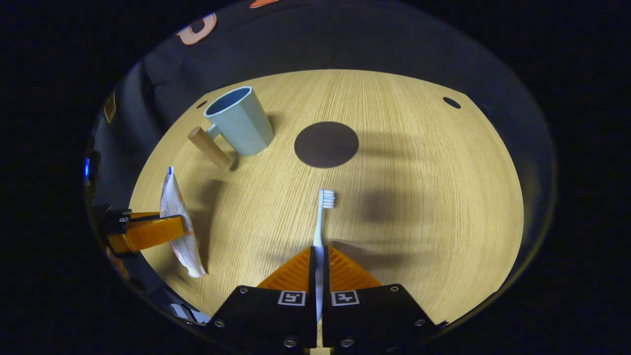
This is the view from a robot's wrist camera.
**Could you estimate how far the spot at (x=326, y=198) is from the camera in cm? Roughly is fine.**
about 15 centimeters

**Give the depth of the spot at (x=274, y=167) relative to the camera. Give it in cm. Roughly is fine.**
about 18 centimeters

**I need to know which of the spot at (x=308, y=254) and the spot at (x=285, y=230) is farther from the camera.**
the spot at (x=285, y=230)

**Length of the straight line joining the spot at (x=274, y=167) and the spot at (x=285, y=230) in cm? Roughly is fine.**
about 8 centimeters

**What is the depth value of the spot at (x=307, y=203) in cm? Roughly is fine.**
about 15 centimeters

